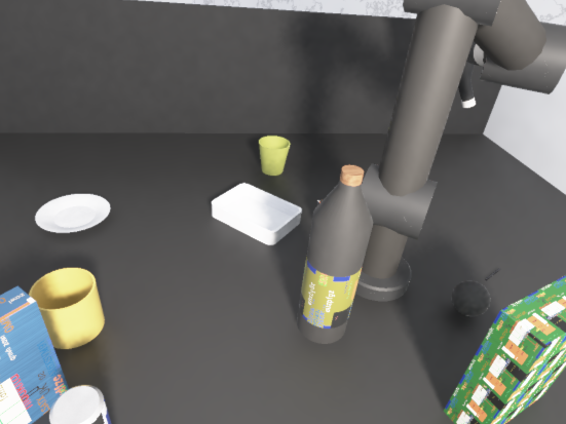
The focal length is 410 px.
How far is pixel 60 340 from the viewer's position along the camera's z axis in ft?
2.071

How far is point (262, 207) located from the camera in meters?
1.008

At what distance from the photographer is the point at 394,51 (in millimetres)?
1301

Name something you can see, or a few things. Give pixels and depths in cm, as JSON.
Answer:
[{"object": "box", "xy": [8, 362], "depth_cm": 47.9}, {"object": "cup", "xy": [273, 156], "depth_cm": 110.5}, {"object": "plate", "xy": [72, 213], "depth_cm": 92.5}]

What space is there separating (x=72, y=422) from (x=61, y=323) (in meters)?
0.226

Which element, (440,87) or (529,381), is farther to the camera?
(440,87)

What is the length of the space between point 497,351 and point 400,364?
20.1 cm

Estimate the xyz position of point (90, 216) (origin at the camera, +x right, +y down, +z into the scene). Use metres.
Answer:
(-0.431, 0.009, 0.921)

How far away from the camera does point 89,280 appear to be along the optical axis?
671 mm

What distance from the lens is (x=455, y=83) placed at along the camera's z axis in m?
0.582

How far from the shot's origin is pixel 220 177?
3.669 ft

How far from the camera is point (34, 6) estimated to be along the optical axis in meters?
1.059

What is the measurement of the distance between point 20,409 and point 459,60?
0.736 meters

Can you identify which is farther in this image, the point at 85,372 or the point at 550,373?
the point at 85,372

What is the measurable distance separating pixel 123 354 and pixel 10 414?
162 mm

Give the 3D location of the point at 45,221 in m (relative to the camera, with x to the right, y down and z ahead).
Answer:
(-0.509, 0.020, 0.881)

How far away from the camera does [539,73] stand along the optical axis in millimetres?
665
